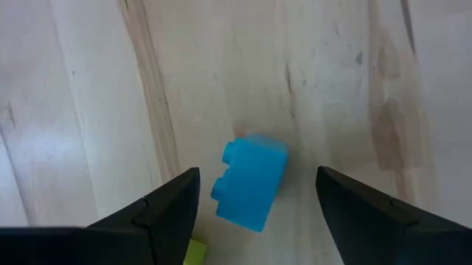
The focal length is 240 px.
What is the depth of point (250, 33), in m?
0.116
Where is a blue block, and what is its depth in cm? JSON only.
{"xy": [251, 182], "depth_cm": 8.9}
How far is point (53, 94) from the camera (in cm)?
13.8
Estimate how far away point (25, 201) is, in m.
0.147
